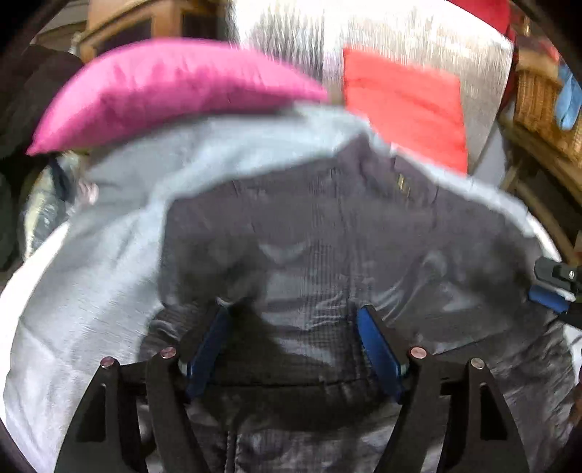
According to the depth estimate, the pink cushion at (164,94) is 18.8 cm from the camera.
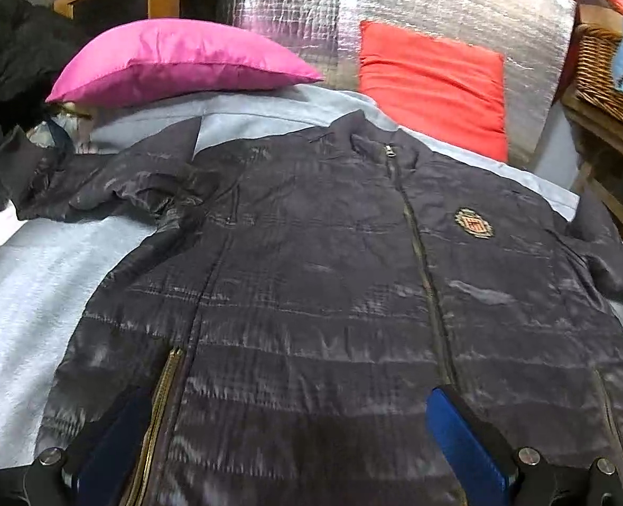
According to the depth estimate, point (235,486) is 11.6 cm from the camera.
